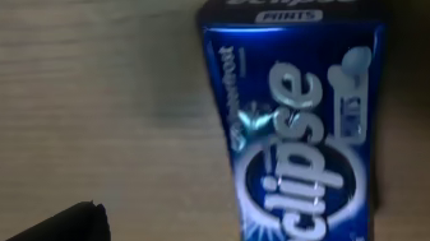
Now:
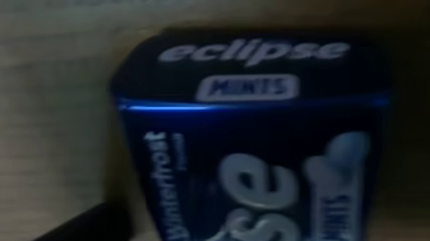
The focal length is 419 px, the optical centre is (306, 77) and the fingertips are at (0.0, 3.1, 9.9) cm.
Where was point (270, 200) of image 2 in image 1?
[303, 100]
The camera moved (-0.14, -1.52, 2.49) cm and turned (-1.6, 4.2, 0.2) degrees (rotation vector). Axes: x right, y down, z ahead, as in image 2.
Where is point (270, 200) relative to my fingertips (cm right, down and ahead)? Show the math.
Same point in image 1: (303, 100)
Lens distortion: small
With the camera's turn undone = (303, 100) rotated by (1.6, -4.2, -0.2) degrees = (272, 88)
Shift in y = 88 − 200 = -112 px
Pixels from centre = 88 − 77 = 11 px
Depth = (focal length × move down − pixels from centre × move ahead) ÷ shift = (419 × (-1.52) − 11 × 2.49) ÷ (-112) = (-636.88 − 27.39) ÷ (-112) = -664.27 ÷ (-112) = 5.9 cm
Right of the camera = (x − centre x) × depth ÷ focal length = (270 − 306) × 5.9 ÷ 419 = -0.5 cm
Down from the camera = (y − centre y) × depth ÷ focal length = (200 − 77) × 5.9 ÷ 419 = 1.7 cm
From the fingertips = (right, down, depth) − fingertips = (-0.5, 1.7, 5.9) − (0.0, 3.1, 9.9) = (-0.5, -1.4, -4.0) cm
Between the fingers? no
